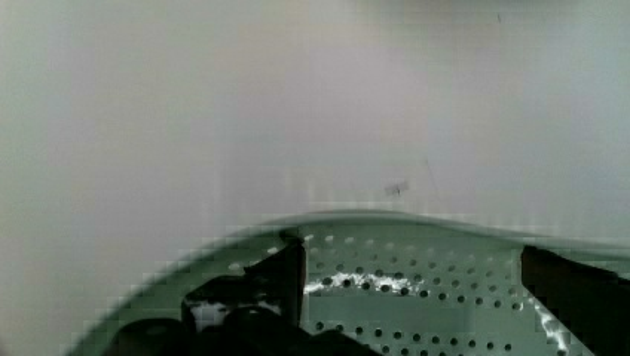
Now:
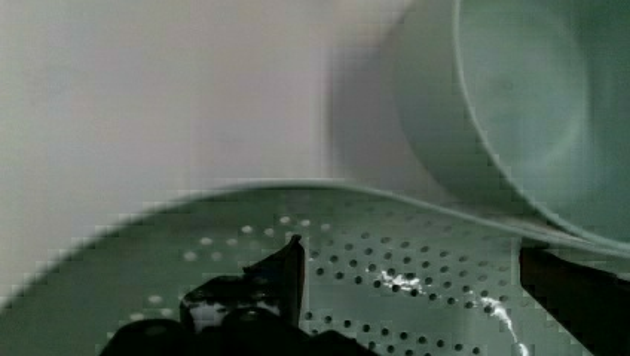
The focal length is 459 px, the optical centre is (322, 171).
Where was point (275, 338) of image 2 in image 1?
on the gripper
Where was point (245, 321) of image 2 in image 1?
on the gripper
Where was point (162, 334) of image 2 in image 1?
on the gripper
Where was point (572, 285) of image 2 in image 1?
on the gripper
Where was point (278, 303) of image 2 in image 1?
on the gripper
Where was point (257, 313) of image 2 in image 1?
on the gripper
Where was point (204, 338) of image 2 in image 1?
on the gripper
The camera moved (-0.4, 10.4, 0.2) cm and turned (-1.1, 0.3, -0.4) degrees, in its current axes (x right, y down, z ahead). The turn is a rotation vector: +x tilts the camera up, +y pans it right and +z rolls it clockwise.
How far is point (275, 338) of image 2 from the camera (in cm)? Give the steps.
Same point in image 1: it moves with the camera, so can't triangulate
Depth by eye ≈ 9.2 cm
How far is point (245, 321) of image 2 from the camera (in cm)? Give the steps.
Same point in image 1: it moves with the camera, so can't triangulate
Depth by eye ≈ 9.9 cm
